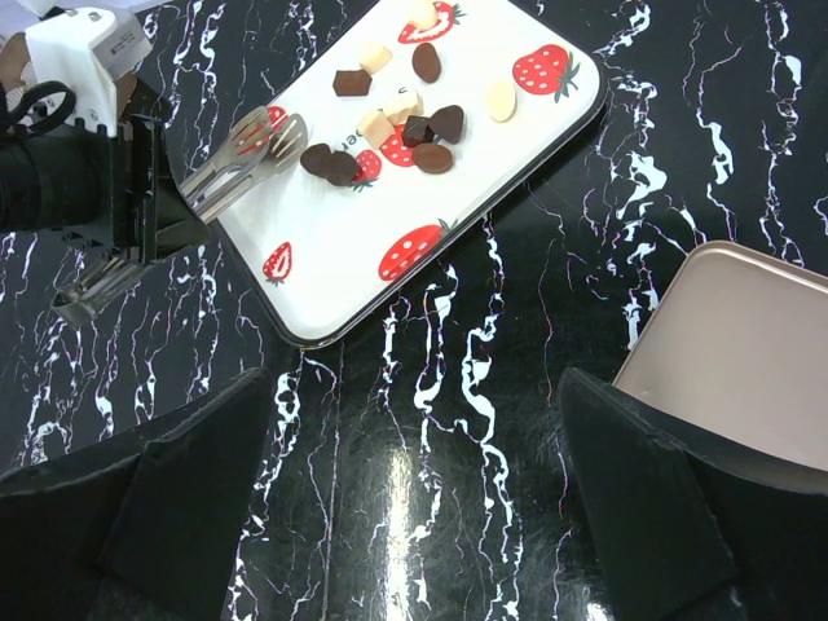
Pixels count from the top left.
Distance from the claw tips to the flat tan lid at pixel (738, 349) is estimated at 11.3 in.
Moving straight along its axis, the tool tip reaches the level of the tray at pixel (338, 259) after 10.0 in.
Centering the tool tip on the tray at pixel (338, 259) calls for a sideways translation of 2.8 in left.
